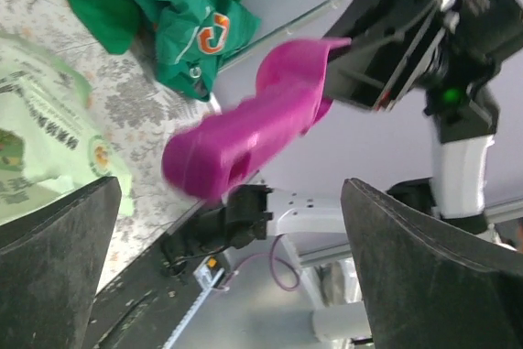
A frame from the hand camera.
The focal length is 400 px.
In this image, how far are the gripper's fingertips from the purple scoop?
2.7 centimetres
